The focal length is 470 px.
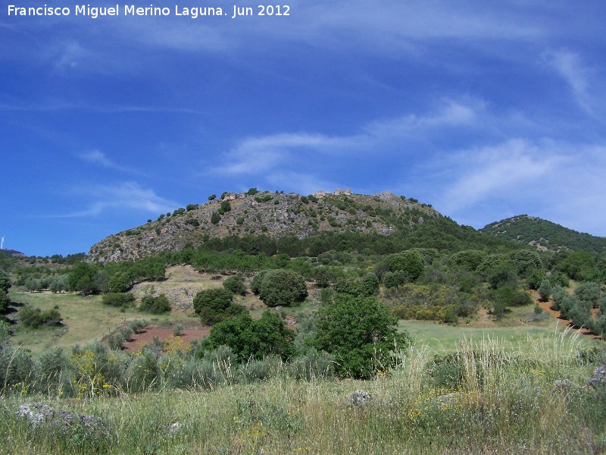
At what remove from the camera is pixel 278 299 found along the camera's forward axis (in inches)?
1892

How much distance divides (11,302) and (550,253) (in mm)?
72988

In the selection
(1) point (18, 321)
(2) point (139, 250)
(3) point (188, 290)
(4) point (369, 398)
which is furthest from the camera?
(2) point (139, 250)

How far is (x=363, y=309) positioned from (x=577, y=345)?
10706 millimetres

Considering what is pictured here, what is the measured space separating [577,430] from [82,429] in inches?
186

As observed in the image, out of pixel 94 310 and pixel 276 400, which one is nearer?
pixel 276 400

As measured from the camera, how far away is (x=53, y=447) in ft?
14.9

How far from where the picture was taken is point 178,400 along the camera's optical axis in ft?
23.6

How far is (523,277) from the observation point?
4872 centimetres

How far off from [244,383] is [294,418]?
3.53 m

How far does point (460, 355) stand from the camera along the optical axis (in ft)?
22.4

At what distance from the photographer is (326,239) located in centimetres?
7750

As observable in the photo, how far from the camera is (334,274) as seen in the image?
2144 inches

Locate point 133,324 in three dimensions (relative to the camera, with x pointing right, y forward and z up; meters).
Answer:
(-13.21, 36.53, -7.60)

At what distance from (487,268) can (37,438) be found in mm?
50643

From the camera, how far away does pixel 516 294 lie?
39.3 m

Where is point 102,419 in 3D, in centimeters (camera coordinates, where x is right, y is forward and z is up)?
(-217, 507, -208)

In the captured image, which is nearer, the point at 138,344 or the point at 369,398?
the point at 369,398

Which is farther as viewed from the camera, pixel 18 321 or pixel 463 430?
pixel 18 321

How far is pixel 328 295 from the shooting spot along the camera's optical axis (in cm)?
4831

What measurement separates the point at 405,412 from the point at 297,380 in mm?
4591

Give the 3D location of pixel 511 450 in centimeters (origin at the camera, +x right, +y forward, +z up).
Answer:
(176, 395, -188)

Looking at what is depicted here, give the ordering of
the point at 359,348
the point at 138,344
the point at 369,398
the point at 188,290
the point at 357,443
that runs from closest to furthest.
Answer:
the point at 357,443 → the point at 369,398 → the point at 359,348 → the point at 138,344 → the point at 188,290
